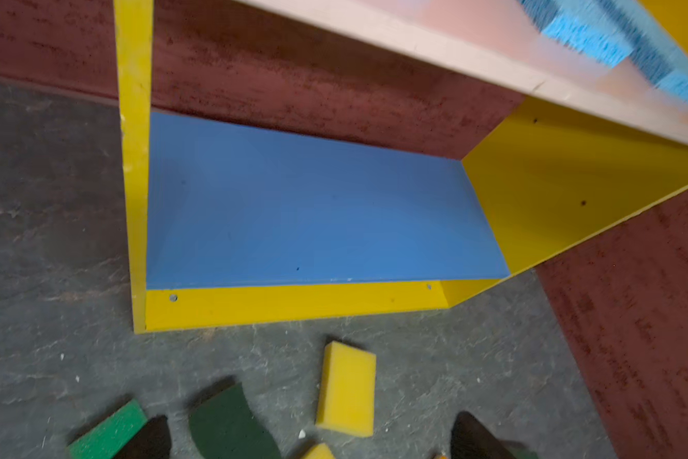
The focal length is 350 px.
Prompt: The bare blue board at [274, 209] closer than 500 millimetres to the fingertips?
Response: yes

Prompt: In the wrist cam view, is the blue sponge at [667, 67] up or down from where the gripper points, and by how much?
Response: up: 74 millimetres

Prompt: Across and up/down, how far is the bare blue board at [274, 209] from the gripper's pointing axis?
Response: left: 41 millimetres; down: 71 millimetres

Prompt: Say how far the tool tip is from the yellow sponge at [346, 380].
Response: 395 millimetres

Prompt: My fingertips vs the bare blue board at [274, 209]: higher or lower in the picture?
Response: lower

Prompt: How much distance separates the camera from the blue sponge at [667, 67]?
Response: 261 millimetres

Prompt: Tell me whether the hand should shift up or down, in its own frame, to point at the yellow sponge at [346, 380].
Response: down

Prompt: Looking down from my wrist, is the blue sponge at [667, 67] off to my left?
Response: no

